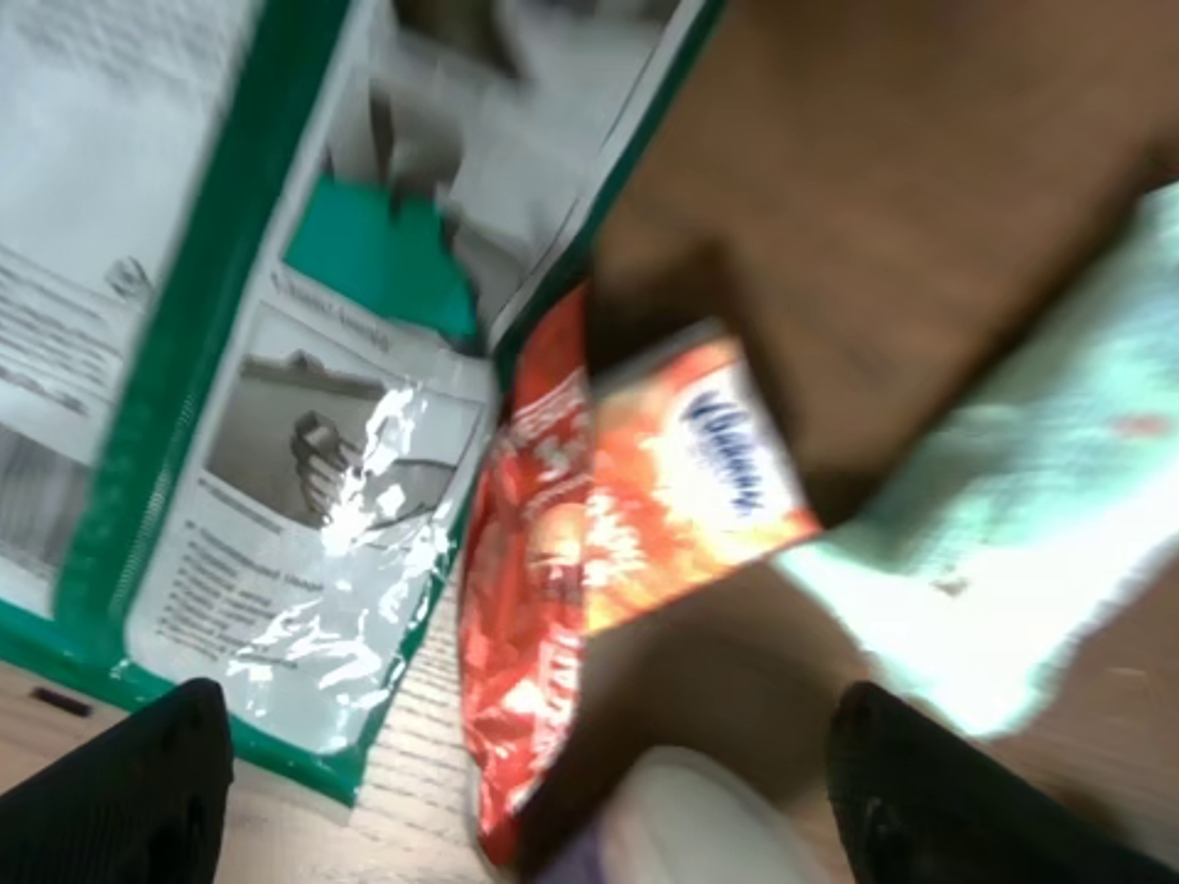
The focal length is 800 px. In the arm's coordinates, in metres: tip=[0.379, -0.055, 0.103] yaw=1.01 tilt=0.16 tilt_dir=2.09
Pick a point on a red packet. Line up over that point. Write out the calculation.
Red packet: pixel (524, 615)
Going straight down, the gripper lands at: (491, 499)
Gap right in the image ~ 0.006 m
Gap up in the image ~ -0.029 m
Image right, in the arm's axes = (cos(yaw), sin(yaw)) = (cos(1.01), sin(1.01)) = (0.532, 0.847)
Image up, in the arm's axes = (-sin(yaw), cos(yaw)) = (-0.847, 0.532)
Move = gap right * image right + gap up * image up = 0.006 * (0.532, 0.847) + (-0.029) * (-0.847, 0.532) = (0.028, -0.010) m
Goal = tip + move = (0.379, -0.055) + (0.028, -0.010) = (0.407, -0.065) m
Distance to move = sqrt(0.028**2 + (-0.010)**2) = 0.030 m
Lined up already (within 0.02 m)? 0.030 >= 0.02, so no
